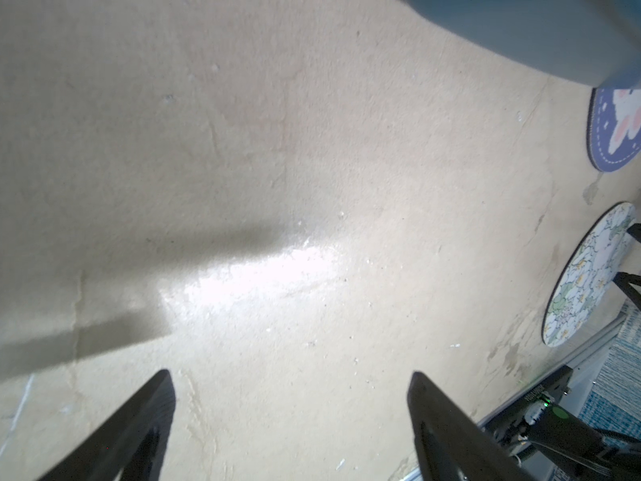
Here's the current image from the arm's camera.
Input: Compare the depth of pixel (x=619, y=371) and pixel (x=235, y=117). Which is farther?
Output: pixel (x=619, y=371)
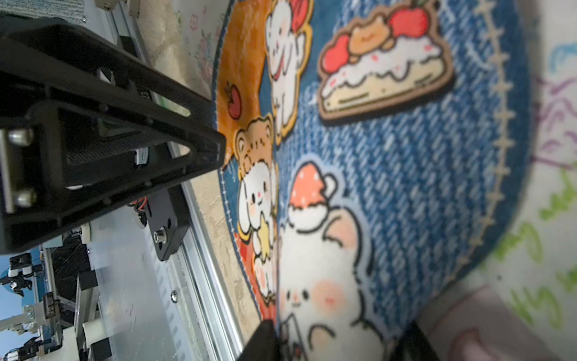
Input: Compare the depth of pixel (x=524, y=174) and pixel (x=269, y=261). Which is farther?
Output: pixel (x=269, y=261)
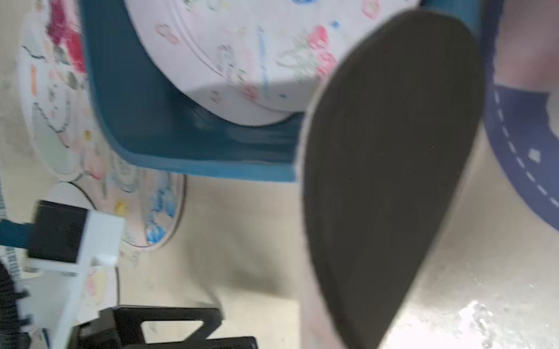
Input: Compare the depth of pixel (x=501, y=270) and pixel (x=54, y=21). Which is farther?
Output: pixel (x=54, y=21)
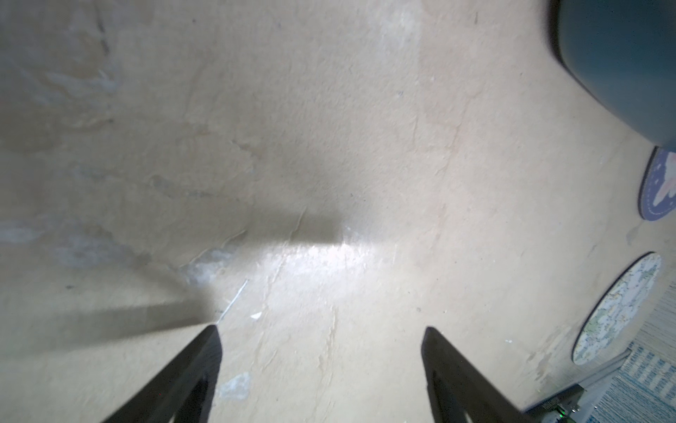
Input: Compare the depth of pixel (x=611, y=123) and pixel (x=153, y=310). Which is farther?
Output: pixel (x=611, y=123)
